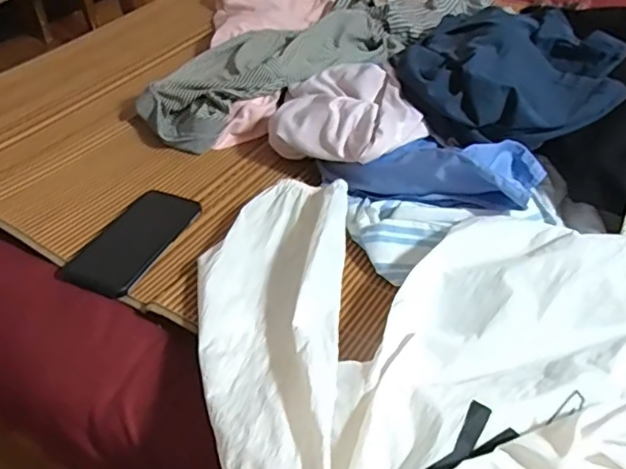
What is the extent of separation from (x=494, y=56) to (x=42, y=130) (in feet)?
2.01

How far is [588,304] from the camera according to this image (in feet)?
1.74

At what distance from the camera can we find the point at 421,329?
1.689 ft

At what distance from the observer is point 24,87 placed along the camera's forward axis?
87.6 cm

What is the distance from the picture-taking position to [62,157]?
75.1cm

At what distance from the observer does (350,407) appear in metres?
0.43

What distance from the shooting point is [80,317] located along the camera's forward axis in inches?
22.19

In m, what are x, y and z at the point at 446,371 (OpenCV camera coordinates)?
(0.118, 0.121, 0.503)

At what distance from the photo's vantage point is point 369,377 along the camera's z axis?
0.45 m

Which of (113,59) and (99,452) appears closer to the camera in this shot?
(99,452)

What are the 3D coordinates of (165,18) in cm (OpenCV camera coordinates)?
(-27.1, -39.7, 104.5)

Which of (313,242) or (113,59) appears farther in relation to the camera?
(113,59)

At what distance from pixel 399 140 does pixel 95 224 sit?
35.9cm

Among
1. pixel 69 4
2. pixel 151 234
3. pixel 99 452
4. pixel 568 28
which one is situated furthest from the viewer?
pixel 69 4

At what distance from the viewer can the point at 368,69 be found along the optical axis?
2.396 ft

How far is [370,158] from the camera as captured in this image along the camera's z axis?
0.64 meters

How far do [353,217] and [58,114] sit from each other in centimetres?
48.0

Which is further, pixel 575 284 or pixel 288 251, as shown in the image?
pixel 288 251

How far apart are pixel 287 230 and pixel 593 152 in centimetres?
34.2

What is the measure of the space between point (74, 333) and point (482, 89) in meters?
0.51

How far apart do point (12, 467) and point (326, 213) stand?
668mm

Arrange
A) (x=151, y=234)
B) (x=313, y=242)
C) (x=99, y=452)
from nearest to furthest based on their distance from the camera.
(x=99, y=452) → (x=313, y=242) → (x=151, y=234)

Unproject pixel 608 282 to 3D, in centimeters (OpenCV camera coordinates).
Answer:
(27.3, 4.4, 52.7)
